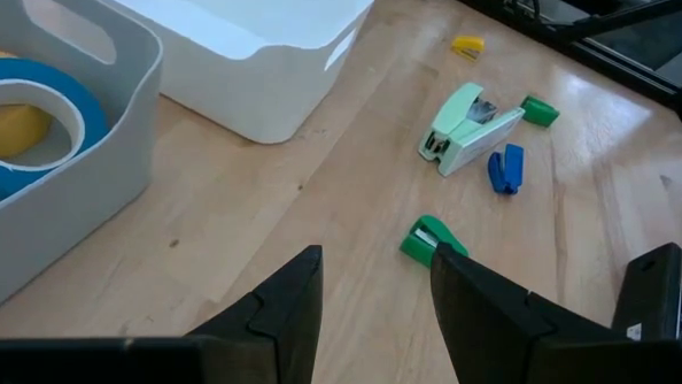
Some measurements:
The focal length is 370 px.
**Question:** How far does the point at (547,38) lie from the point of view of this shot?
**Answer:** About 60.0 cm

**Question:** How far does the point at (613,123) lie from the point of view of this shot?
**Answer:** About 48.1 cm

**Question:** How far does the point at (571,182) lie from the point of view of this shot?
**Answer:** About 35.3 cm

